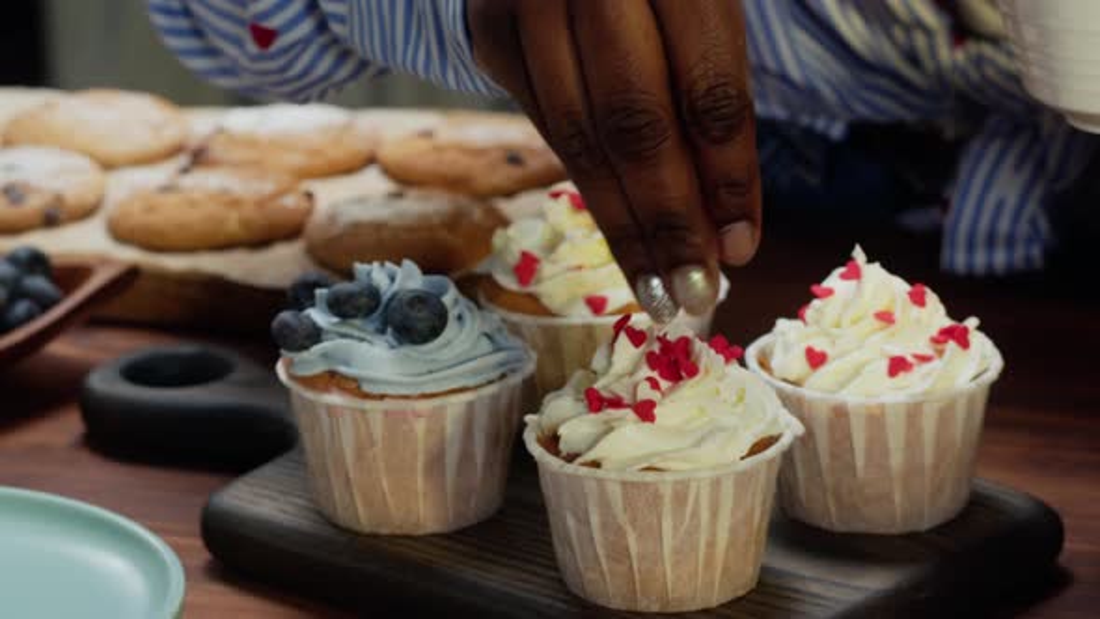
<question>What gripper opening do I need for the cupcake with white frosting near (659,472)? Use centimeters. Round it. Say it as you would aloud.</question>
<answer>seven centimetres</answer>
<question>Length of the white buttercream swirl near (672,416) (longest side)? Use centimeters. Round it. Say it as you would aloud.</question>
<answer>seven centimetres</answer>
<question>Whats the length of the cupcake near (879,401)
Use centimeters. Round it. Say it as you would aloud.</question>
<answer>eight centimetres</answer>
